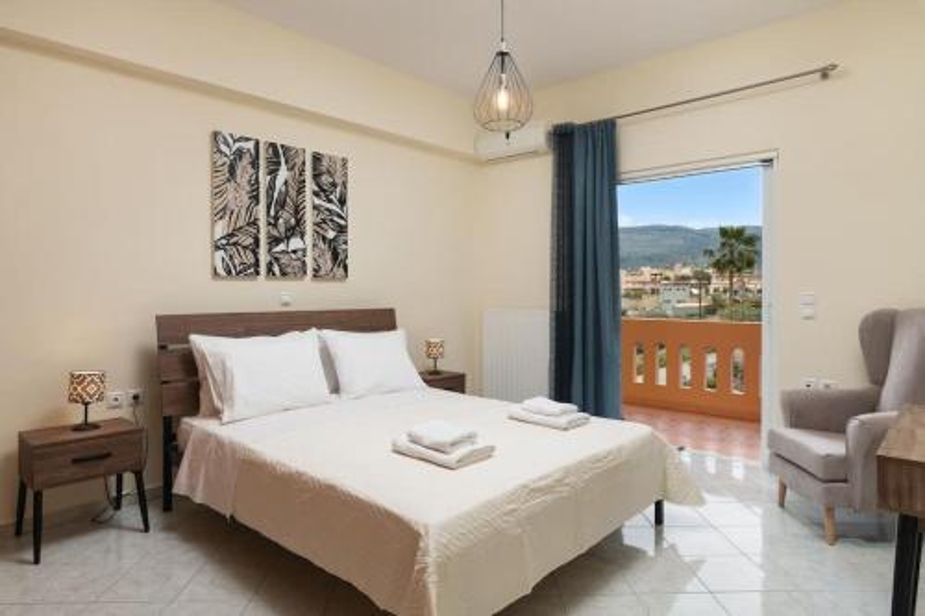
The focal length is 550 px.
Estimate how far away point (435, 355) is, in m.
4.22
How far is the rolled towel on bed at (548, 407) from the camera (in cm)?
281.2
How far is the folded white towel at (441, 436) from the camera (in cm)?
220.3
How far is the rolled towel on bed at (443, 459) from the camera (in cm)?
215.2
